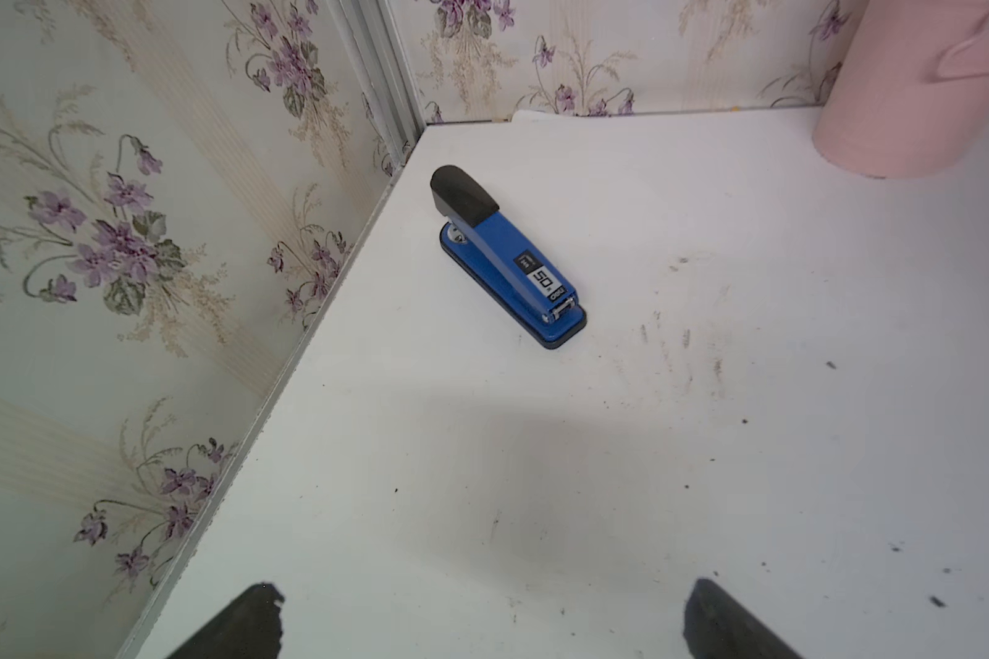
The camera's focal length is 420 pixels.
gripper lateral delta to the pink pen cup: Right 10 inches.
forward reach from the gripper tips to the blue stapler: 8 inches.
lateral correction for the blue stapler: Right.
